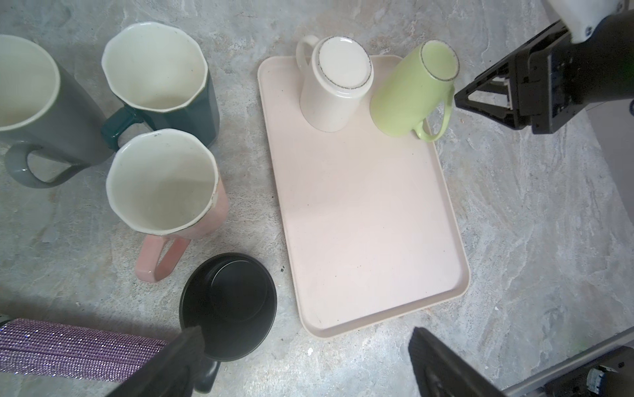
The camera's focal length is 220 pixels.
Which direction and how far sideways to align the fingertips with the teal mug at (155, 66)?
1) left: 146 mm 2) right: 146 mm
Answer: 1
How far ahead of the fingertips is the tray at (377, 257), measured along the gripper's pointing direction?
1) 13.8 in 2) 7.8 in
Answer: 2
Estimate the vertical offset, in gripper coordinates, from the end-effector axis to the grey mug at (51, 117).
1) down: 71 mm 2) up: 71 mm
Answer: 2
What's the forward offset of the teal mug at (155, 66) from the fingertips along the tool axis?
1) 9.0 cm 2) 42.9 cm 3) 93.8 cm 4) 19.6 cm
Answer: 4
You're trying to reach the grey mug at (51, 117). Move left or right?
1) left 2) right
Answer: 1
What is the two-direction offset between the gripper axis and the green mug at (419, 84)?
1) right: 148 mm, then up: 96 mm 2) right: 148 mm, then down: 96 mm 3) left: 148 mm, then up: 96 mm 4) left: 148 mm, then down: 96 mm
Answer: 1
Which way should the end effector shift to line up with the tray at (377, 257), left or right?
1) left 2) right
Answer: 2
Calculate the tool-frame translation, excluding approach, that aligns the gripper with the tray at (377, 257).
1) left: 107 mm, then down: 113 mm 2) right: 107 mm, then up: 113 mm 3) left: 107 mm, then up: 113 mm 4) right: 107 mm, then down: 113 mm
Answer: 4
